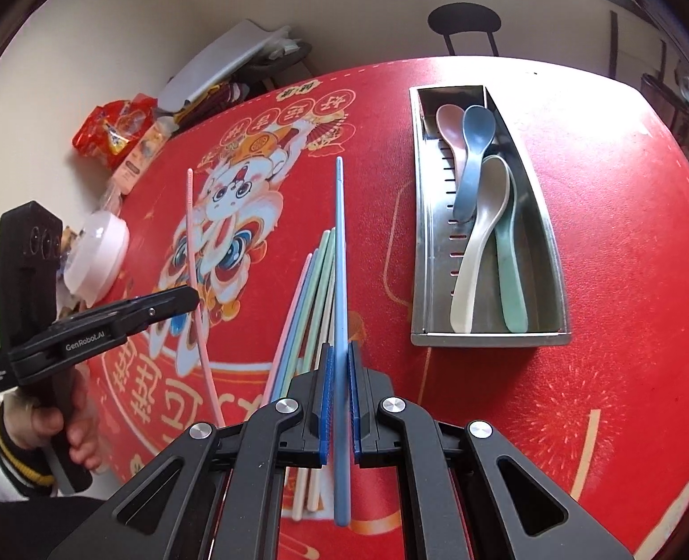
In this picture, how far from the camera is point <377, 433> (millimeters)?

It's roughly 70 millimeters from the lens.

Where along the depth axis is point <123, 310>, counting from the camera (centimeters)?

Estimated at 12.8 centimeters.

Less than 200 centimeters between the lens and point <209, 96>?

Yes.

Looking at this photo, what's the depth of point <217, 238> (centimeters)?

32.1 centimeters.

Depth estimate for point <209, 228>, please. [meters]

It's about 0.338 meters away.

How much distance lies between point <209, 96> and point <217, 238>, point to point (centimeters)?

Around 71.2 centimeters.

